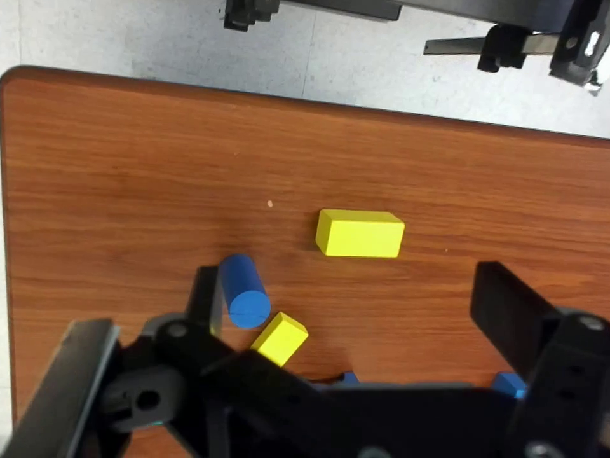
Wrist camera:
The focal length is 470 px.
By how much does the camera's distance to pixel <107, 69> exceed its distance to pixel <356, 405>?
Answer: Pixel <107, 69> sits 87.1 cm further back.
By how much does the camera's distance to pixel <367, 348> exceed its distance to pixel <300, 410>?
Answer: Pixel <367, 348> sits 35.5 cm further back.
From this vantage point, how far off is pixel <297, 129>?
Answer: Close to 34.7 cm.
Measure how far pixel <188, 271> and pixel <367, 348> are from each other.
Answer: About 18.3 cm apart.
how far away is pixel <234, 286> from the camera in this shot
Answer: The depth is 33.8 cm.
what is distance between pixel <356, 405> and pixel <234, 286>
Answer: 25.5 cm
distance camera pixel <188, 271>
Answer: That's 36.4 cm.
